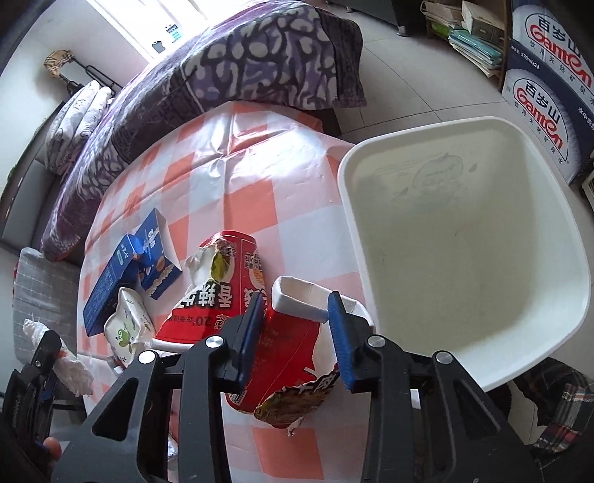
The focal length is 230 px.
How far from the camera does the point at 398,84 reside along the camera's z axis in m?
0.541

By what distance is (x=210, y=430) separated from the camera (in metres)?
0.040

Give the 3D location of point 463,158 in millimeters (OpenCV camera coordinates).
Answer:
(189, -96, 197)

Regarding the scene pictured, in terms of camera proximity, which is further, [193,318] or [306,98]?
[306,98]

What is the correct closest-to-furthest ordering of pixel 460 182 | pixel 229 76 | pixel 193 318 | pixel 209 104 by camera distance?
pixel 193 318 < pixel 460 182 < pixel 229 76 < pixel 209 104

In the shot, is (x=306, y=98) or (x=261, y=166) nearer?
(x=261, y=166)

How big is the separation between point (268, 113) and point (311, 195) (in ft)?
0.631

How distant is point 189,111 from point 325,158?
346mm

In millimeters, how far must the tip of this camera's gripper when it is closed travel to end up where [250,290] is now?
38

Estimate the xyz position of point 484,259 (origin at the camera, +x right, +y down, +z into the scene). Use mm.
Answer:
(310, 28, 285)

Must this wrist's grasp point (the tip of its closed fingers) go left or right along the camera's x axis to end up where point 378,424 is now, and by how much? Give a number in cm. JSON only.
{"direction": "right", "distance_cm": 2.0}

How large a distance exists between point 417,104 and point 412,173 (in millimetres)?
466

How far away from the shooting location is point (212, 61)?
30.2 centimetres

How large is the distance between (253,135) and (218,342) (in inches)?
10.12

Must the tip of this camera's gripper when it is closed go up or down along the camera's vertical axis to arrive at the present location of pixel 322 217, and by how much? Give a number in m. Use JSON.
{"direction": "up", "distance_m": 0.057}

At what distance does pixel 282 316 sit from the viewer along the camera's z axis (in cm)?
11.2

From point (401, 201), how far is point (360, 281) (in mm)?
166

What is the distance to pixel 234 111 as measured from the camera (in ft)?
1.037

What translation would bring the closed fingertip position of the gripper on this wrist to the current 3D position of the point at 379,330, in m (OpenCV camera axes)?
(0.052, 0.020, 0.004)

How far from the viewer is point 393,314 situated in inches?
13.39

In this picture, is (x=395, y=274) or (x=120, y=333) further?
(x=395, y=274)

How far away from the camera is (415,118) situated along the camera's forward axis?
0.480 metres

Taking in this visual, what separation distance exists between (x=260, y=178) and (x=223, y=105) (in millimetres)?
229

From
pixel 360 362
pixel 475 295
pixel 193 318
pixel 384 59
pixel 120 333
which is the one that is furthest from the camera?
pixel 384 59

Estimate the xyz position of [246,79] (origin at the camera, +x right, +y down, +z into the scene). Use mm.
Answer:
(-92, -292, 328)

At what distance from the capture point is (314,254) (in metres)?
0.173

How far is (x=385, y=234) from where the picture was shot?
0.346 m
